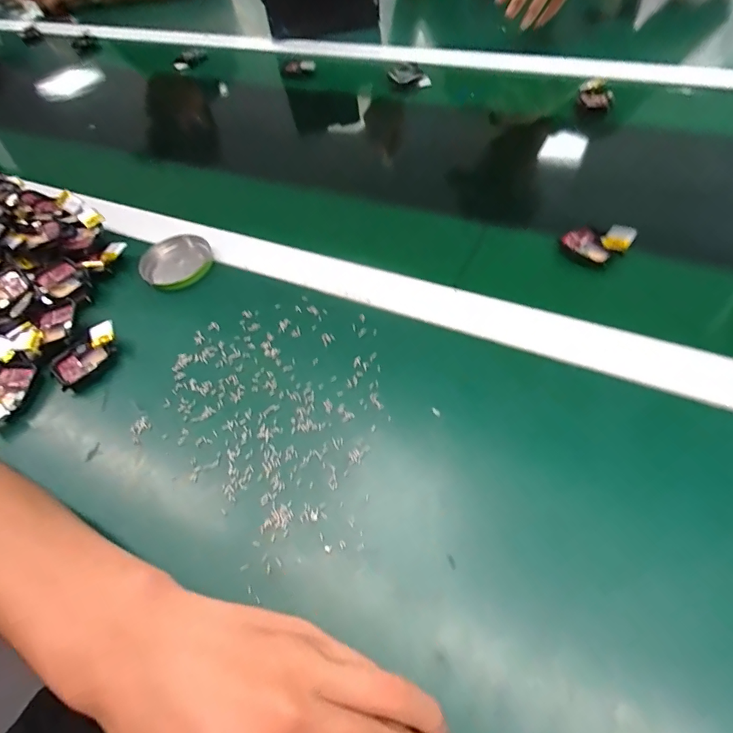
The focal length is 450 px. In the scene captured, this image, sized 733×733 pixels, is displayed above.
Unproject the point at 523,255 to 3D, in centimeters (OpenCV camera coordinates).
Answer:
(14.8, -10.5, 42.0)

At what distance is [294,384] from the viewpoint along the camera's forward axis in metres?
0.335

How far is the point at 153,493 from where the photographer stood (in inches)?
11.89

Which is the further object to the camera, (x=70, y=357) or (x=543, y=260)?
(x=543, y=260)

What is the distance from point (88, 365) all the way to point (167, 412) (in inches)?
3.20

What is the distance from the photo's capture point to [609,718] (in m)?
0.306

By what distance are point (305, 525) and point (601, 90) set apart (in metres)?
0.579

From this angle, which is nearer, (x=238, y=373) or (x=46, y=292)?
(x=238, y=373)

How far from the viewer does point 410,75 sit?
58.8 cm

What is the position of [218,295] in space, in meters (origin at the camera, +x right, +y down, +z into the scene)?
(-0.133, -0.063, 0.401)

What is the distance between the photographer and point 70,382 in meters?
0.354

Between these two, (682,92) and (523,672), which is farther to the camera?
(682,92)

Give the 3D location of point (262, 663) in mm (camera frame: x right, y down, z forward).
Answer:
(-43, 123, 187)

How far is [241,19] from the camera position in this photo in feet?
3.516

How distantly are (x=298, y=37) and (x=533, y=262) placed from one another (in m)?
0.589

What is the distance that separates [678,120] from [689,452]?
47.5 cm

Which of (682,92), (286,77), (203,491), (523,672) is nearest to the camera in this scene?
(203,491)

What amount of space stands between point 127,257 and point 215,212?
309 millimetres

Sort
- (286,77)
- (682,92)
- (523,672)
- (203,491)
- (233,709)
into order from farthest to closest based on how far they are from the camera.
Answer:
(286,77)
(682,92)
(523,672)
(203,491)
(233,709)

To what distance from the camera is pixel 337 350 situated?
34.9 centimetres

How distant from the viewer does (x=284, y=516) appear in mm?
282

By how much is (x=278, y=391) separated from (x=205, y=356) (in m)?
0.073

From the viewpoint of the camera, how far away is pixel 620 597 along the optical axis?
1.054 ft
